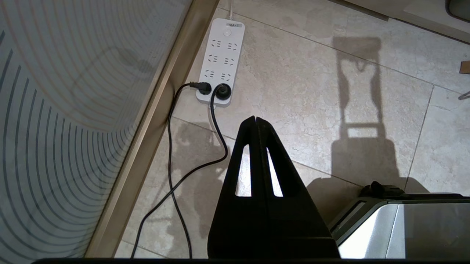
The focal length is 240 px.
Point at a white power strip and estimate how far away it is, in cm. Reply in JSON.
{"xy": [227, 29], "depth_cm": 61.3}
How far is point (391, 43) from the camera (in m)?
0.648
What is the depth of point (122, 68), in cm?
37.5
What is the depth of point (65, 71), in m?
0.273
